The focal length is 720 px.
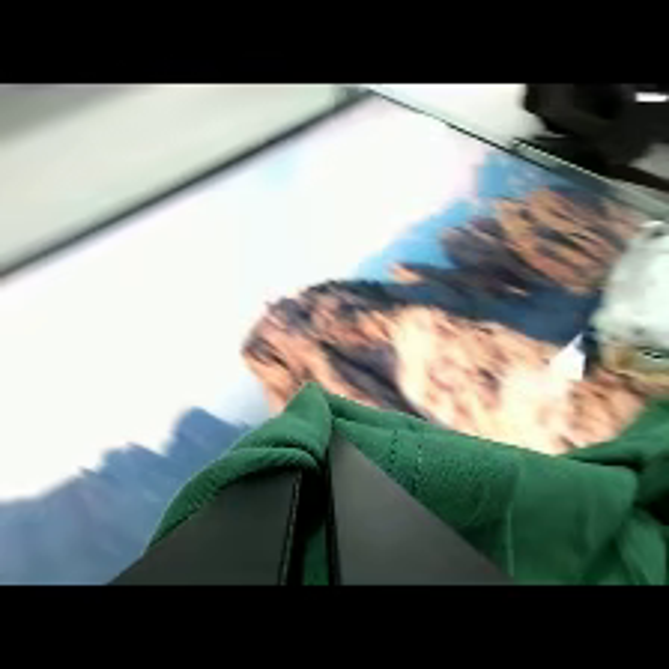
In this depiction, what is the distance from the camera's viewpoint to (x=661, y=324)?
0.83m

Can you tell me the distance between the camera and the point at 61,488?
0.76 meters

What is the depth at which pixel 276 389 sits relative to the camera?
0.87m

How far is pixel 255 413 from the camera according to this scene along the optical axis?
2.759 ft

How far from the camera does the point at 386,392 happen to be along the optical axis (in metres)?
0.87

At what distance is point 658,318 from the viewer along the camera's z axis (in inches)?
33.00

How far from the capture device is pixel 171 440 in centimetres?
80.8

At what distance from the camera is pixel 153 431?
81.7 centimetres
